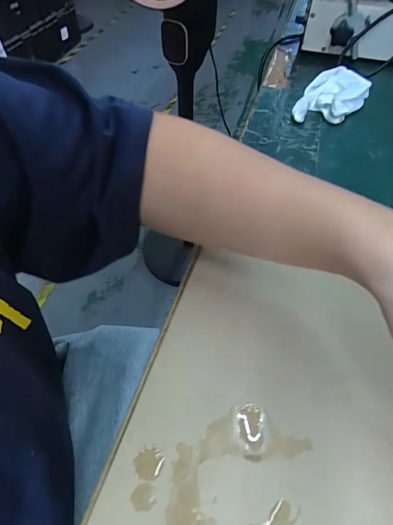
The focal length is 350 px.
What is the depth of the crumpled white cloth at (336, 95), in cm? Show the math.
Edges: (296, 102), (365, 101)
Real span ≈ 8.8 cm
Apparent span = sqrt((365 - 296)^2 + (102 - 101)^2) = 69 px
Depth = focal length * real span / apparent span = 350 * 8.8 / 69 = 44.6 cm
